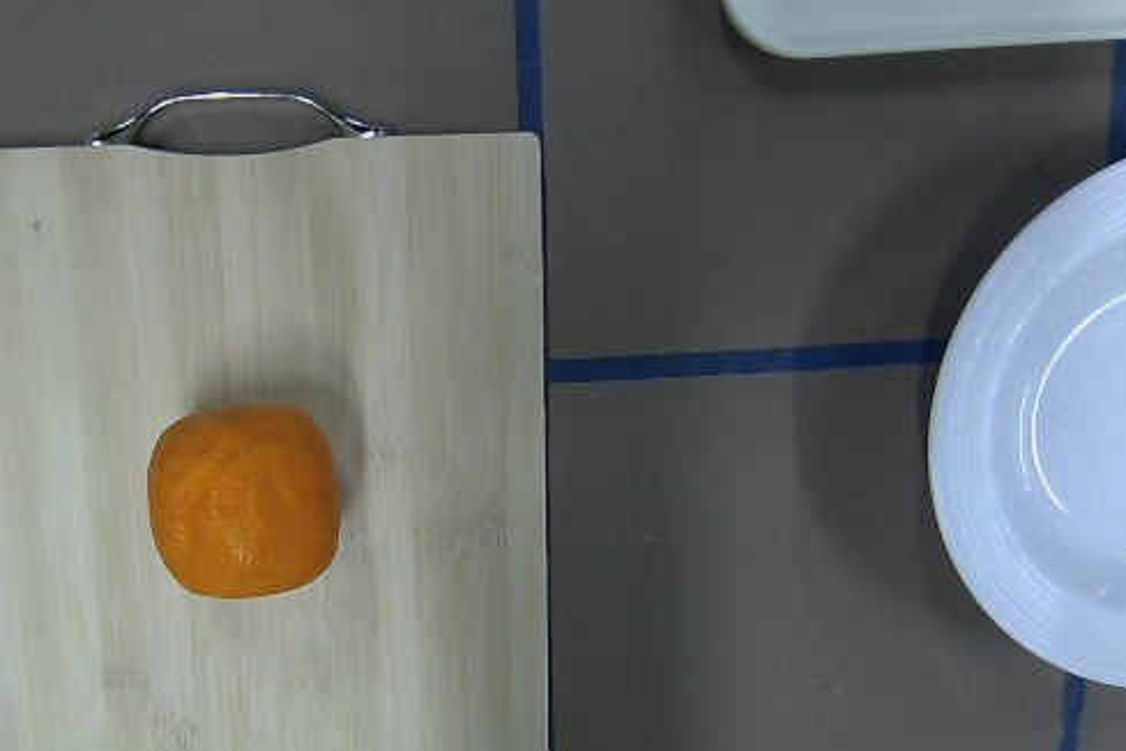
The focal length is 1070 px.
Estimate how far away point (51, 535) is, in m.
0.441
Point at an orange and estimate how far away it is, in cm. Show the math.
Pixel: (245, 489)
Edges: (234, 406), (253, 594)
Size in the image = √((253 − 234)² + (594 − 406)²) = 189 px
True size ≈ 6.8 cm
Distance from the camera = focal length × true size ÷ size in the image = 1070 × 6.8 ÷ 189 = 38.5 cm
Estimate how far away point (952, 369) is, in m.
0.417
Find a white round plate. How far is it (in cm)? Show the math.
Pixel: (1037, 408)
Edges: (1035, 220), (1035, 653)
Size in the image = 653 − 220 = 433 px
True size ≈ 17.5 cm
Distance from the camera = focal length × true size ÷ size in the image = 1070 × 17.5 ÷ 433 = 43.2 cm
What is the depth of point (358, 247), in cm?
42.3
